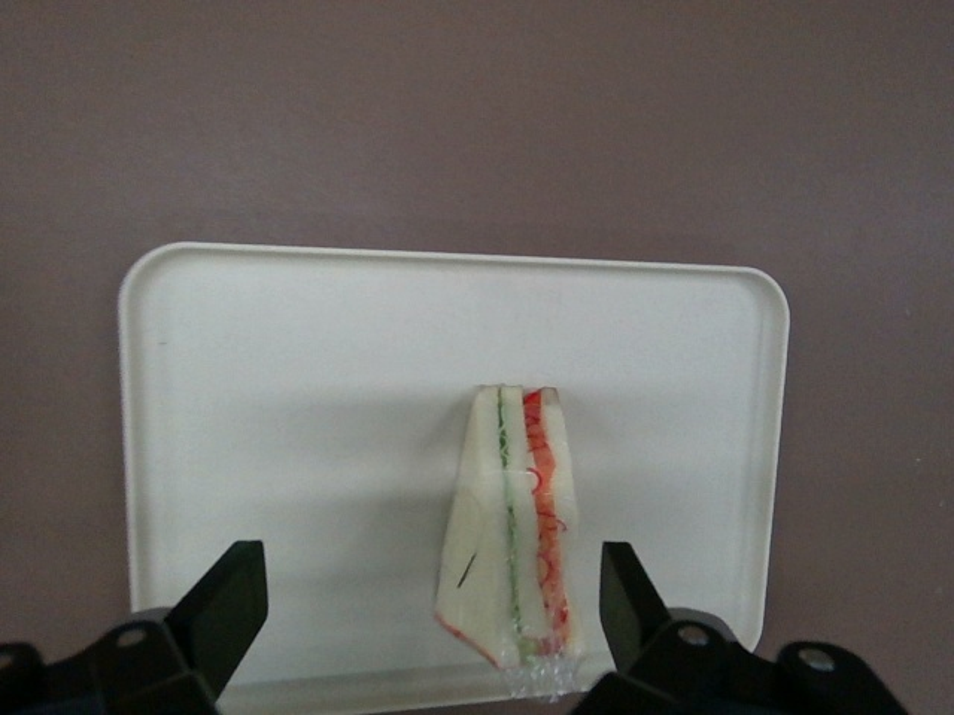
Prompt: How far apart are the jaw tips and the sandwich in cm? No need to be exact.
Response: 13 cm

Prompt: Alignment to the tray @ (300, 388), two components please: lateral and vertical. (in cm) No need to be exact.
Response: 8 cm to the left / 2 cm up

